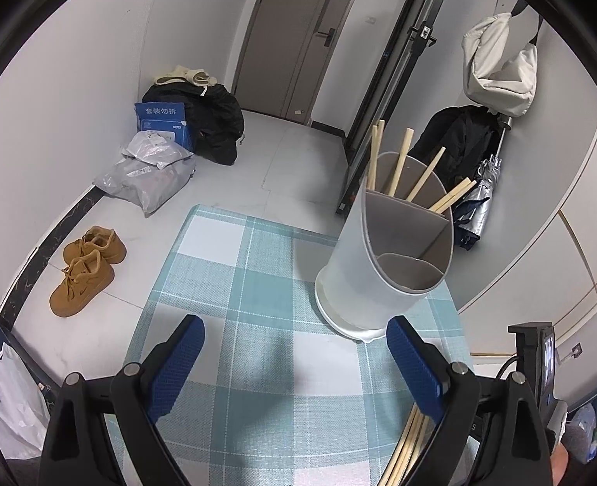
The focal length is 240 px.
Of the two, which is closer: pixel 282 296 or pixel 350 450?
pixel 350 450

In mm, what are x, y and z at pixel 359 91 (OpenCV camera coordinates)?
(602, -1484, 1952)

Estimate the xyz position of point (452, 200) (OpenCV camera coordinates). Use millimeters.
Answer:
(159, -45, 209)

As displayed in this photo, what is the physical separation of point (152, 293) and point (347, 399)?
0.746ft

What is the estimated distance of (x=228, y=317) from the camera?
228mm

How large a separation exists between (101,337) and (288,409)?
2.044ft

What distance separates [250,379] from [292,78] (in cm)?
244.9

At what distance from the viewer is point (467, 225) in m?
0.411

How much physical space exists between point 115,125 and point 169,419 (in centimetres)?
115.3

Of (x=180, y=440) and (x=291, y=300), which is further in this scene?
(x=291, y=300)

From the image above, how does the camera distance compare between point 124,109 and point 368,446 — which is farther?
point 124,109

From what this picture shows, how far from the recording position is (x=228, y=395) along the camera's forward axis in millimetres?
171

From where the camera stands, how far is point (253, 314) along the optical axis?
24.0 cm

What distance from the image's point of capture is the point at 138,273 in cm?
64.5

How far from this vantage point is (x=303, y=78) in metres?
1.918

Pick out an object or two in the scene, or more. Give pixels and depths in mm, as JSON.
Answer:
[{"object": "black bag", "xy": [213, 118], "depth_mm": 1027}, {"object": "white utensil holder", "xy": [384, 257], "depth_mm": 191}, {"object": "teal checked table", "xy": [255, 285], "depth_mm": 267}, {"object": "folded umbrella", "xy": [477, 199], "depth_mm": 381}]

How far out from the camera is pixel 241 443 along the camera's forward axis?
0.466ft

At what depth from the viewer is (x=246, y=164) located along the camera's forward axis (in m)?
1.320
